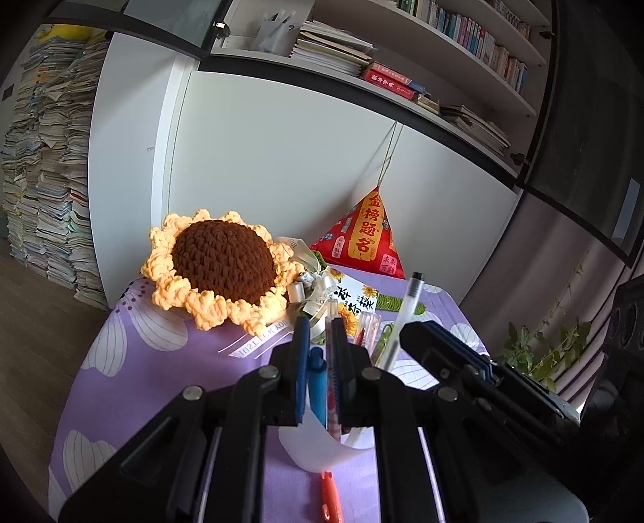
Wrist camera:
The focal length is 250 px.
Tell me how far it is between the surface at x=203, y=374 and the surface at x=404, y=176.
0.600 m
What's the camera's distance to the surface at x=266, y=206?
0.585 m
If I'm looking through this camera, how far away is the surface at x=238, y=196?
0.560 m
